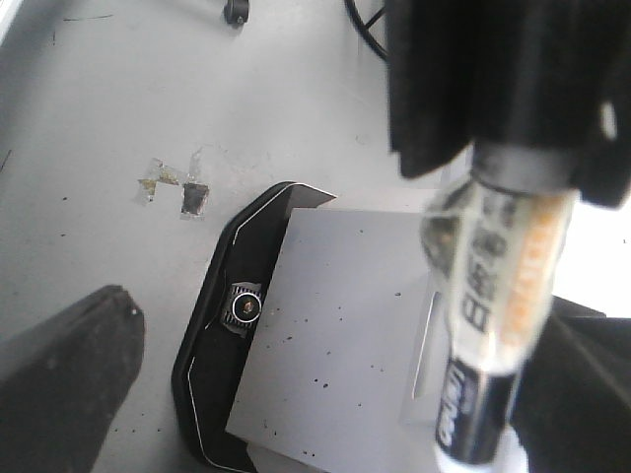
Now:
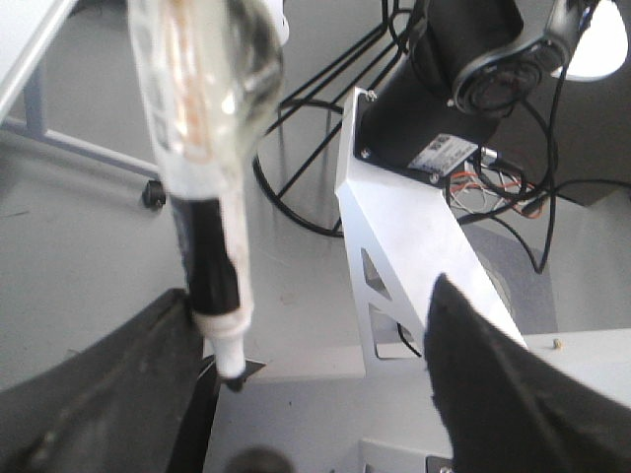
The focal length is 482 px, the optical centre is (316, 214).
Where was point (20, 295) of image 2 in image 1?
[108, 100]
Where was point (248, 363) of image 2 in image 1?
[320, 193]
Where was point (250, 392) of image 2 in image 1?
[322, 218]
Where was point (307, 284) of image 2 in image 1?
[384, 126]
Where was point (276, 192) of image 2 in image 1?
[364, 21]
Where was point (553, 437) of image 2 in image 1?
on the gripper
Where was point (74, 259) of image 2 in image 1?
[157, 71]
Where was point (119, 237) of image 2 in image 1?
[200, 54]
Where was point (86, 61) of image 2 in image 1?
out of view
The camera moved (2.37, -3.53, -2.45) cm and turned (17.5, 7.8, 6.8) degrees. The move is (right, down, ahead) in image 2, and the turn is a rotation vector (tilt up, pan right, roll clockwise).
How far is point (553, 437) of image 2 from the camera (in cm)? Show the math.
Same point in image 1: it moves with the camera, so can't triangulate
Depth ≈ 7.1 cm
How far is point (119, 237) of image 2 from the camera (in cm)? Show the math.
Same point in image 1: (200, 54)
Lens distortion: small
Corrected for the turn = (200, 54) rotated by (-17.5, -7.8, -6.8) degrees = (125, 222)
Shift in y = 222 - 237 = -15 px
Pixels from centre = 222 - 214 = 8 px
Depth = (focal length × move down - pixels from centre × move ahead) / shift = (482 × (-3.53) - 8 × (-2.45)) / (-15) = (-1701.46 - (-19.6)) / (-15) = -1681.86 / (-15) = 112.1 cm
